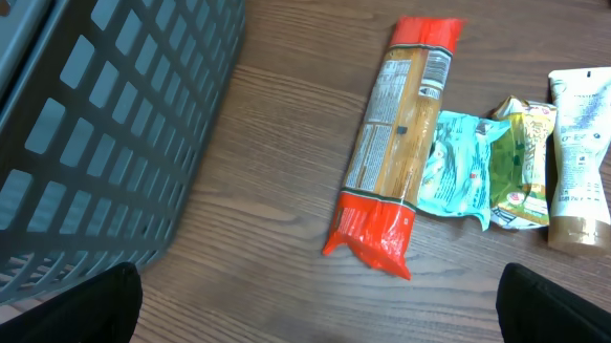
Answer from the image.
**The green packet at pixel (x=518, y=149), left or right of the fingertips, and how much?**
Right by 20 cm

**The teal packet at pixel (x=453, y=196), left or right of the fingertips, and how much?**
Right by 14 cm

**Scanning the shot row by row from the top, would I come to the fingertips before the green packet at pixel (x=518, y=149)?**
No

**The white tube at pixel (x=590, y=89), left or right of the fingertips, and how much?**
Right by 31 cm

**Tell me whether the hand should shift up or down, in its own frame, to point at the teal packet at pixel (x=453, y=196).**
Down

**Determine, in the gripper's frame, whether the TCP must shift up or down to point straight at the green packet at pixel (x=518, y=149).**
Down

